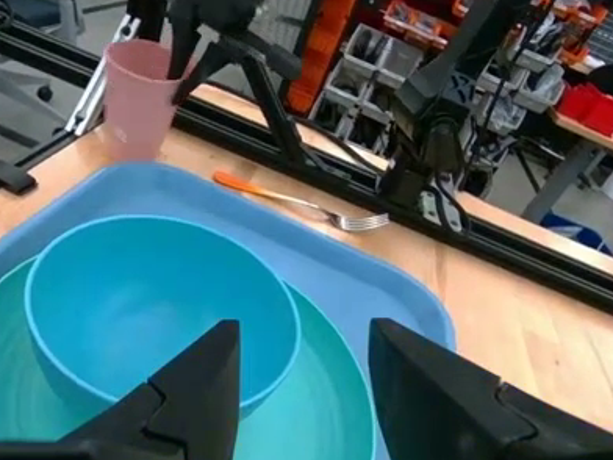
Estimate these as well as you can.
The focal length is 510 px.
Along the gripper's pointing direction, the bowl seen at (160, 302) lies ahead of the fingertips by 0.192 m.
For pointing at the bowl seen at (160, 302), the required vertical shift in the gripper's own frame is down.
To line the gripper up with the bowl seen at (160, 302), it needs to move 0.071 m left.
